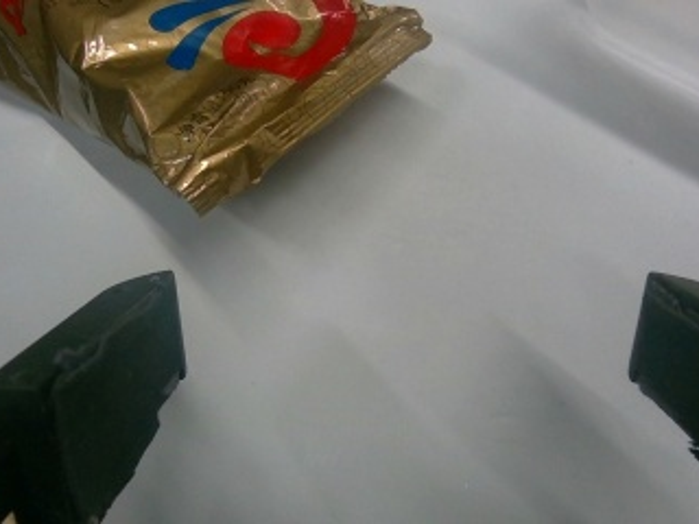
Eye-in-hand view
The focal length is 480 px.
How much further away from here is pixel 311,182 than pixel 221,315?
By about 21 mm.
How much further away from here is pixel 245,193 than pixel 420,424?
By about 37 mm.
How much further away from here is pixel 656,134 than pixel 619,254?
By about 21 mm.
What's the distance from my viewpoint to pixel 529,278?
Looks like 135 mm.
